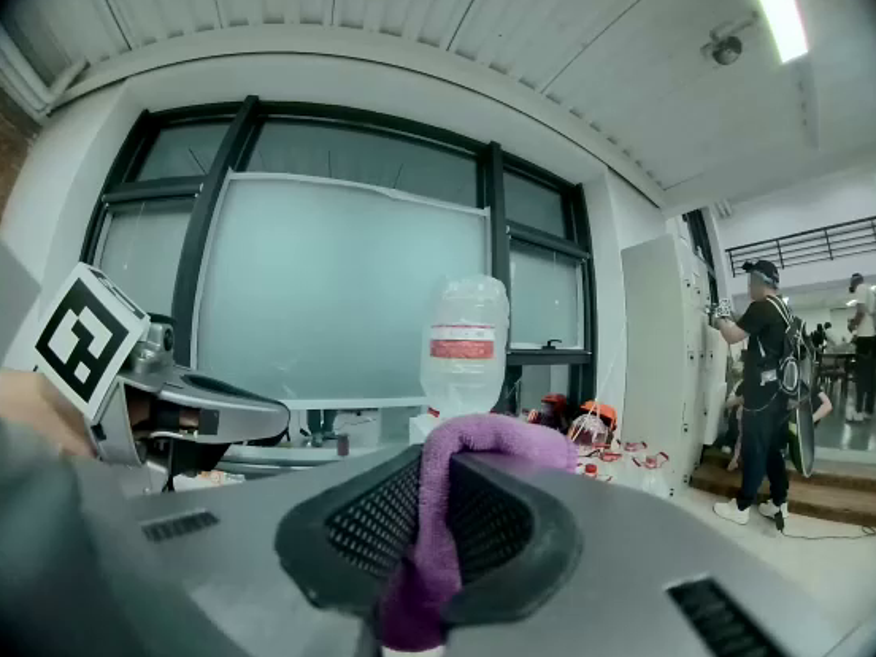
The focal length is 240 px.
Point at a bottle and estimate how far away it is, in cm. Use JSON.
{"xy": [465, 334], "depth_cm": 67.4}
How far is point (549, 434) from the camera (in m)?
0.096
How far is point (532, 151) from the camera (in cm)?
154.1
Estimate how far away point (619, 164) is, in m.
1.629
